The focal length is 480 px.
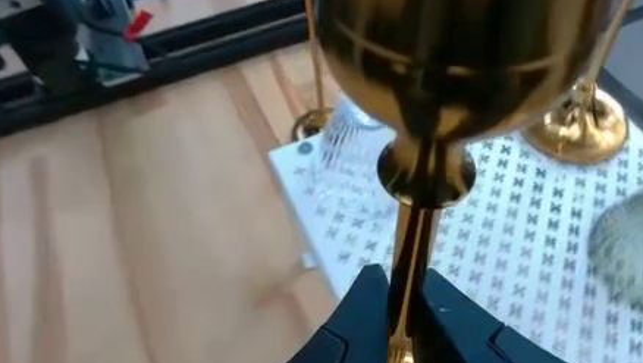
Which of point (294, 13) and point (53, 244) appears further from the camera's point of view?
point (294, 13)

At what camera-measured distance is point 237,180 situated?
18.26 inches

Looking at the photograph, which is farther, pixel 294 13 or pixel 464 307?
pixel 294 13

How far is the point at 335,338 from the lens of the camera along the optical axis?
0.227 ft

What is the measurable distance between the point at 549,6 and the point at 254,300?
1.171 ft

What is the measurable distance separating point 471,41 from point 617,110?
0.269 m

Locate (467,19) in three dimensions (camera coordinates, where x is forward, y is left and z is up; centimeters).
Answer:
(6.1, -1.9, 2.1)

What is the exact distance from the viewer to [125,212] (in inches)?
17.80

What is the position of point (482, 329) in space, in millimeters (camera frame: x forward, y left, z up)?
(70, -25, -23)

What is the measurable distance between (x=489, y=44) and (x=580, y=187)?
0.236 meters

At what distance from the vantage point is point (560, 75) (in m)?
0.067

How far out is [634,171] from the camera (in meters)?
0.262

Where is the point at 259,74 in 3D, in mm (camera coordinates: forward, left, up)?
(555, 69, 121)

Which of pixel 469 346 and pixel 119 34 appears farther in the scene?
pixel 119 34

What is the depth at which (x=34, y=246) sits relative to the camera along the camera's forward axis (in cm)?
43.8

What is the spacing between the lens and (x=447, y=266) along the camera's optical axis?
23.8 cm

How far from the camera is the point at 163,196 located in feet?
1.506

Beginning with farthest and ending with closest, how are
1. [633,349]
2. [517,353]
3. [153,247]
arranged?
[153,247] > [633,349] > [517,353]

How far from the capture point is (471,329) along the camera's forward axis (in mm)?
70

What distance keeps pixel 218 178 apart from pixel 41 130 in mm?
211

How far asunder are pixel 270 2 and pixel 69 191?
320 mm

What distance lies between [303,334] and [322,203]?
0.468ft

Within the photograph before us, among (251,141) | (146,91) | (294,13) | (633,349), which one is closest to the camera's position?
(633,349)
